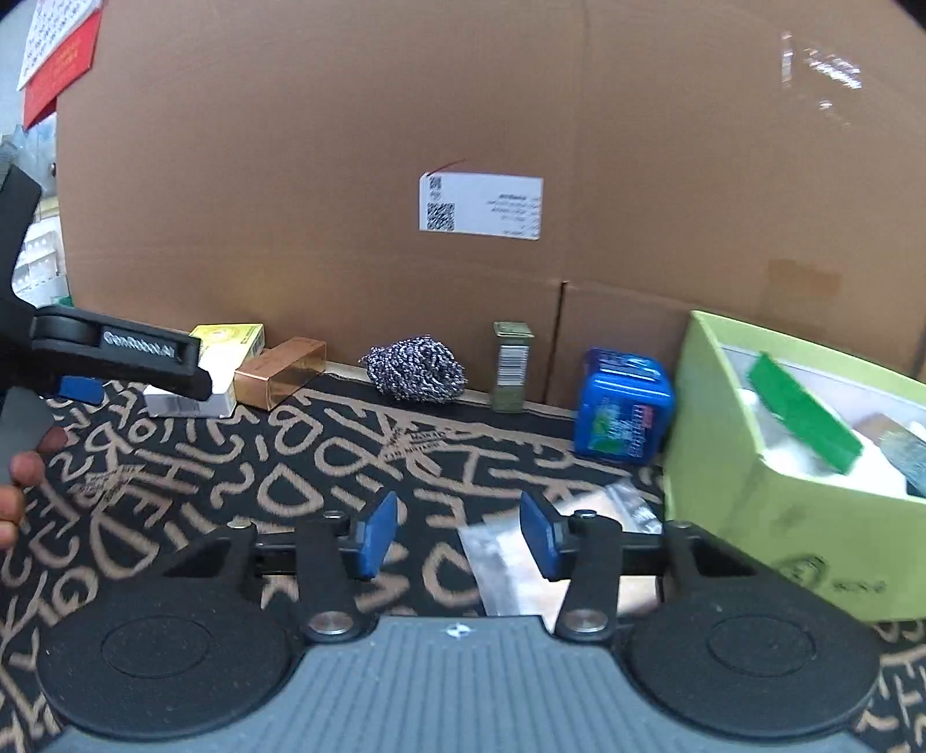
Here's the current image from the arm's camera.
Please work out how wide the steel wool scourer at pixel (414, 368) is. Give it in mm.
45 mm
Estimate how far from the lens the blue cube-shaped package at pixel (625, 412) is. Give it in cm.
24.2 cm
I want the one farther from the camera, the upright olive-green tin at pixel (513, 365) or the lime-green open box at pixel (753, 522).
the upright olive-green tin
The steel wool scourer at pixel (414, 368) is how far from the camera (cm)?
29.0 cm
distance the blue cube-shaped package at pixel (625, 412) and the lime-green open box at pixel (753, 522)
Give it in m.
0.121 m
